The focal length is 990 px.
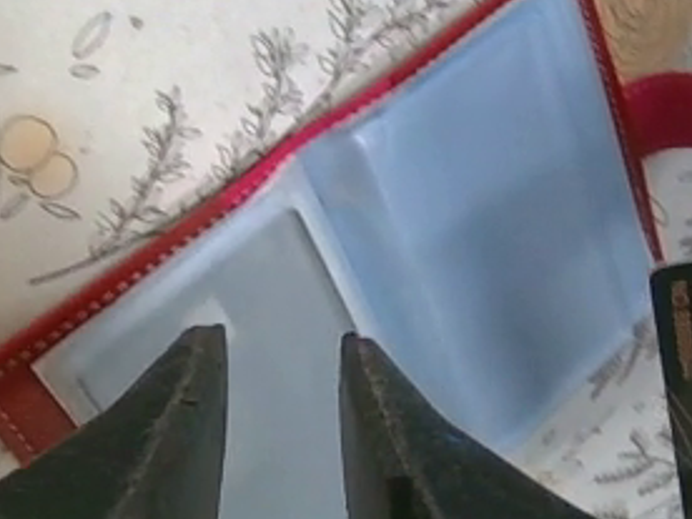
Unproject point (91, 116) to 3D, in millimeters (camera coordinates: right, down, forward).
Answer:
(-45, -25, 172)

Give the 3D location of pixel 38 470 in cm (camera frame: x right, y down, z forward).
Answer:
(-2.9, 2.0, 9.0)

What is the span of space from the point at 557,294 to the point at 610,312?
0.022 metres

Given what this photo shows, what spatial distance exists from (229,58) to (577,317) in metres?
0.112

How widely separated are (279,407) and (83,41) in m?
0.084

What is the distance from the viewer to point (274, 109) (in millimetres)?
192

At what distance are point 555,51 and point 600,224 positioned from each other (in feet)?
0.156

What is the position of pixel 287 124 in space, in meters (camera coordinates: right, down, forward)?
(-0.012, -0.027, 0.195)

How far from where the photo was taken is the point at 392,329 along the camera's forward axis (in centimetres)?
21.4

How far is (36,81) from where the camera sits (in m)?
0.164

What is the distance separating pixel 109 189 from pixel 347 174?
0.048m

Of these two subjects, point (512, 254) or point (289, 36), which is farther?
point (512, 254)

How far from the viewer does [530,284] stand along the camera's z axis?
23.2 centimetres

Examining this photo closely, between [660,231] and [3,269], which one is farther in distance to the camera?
[660,231]

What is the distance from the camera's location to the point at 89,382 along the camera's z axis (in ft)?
0.581

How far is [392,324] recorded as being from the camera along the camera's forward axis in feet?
0.700

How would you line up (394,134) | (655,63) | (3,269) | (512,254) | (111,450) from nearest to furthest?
(111,450), (3,269), (394,134), (512,254), (655,63)

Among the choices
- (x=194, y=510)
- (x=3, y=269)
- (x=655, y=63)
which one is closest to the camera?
(x=194, y=510)

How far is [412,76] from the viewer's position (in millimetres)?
200

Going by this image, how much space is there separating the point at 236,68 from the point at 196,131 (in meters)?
0.014

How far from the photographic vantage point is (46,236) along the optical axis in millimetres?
173

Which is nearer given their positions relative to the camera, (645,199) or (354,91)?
(354,91)

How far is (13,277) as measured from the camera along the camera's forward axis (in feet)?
0.564
